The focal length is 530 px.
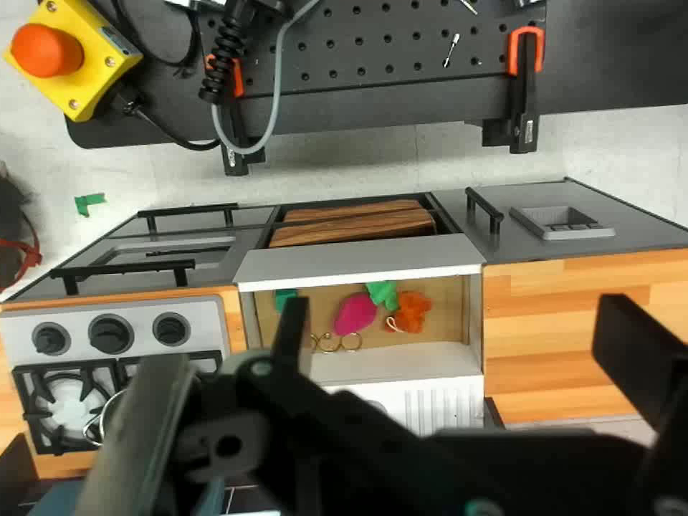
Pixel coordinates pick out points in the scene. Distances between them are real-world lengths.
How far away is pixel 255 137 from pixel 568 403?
56.0 cm

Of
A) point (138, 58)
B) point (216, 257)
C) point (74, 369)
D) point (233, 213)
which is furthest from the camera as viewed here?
point (233, 213)

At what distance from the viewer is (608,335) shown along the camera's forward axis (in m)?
0.152

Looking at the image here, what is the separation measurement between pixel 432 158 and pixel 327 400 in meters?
1.226

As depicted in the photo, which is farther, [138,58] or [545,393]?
[545,393]

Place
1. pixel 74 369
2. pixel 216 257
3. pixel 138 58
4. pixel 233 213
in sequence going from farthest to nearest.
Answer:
pixel 233 213
pixel 216 257
pixel 74 369
pixel 138 58

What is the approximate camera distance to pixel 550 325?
0.699 metres

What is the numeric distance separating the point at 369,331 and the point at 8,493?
1.836ft

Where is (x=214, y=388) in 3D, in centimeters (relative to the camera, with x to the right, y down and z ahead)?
(-2.9, 2.9, 11.7)

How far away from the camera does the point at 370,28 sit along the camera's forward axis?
1.876 ft

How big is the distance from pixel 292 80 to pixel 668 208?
1.134m

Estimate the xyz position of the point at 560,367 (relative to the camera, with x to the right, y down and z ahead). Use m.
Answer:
(0.299, 0.151, 0.717)

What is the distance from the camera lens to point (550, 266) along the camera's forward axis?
2.213ft

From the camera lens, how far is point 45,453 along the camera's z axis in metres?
0.775

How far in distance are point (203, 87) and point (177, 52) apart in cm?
5.5

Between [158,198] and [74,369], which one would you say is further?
[158,198]

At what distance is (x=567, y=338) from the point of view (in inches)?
27.68

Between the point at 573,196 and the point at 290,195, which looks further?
the point at 290,195

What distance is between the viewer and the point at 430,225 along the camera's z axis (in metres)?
0.939

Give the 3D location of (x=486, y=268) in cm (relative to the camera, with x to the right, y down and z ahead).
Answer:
(18.8, 1.4, 68.3)

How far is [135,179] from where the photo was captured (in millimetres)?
1300

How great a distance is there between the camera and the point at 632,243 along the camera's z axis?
27.88 inches

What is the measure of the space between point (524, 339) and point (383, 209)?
46.9 cm
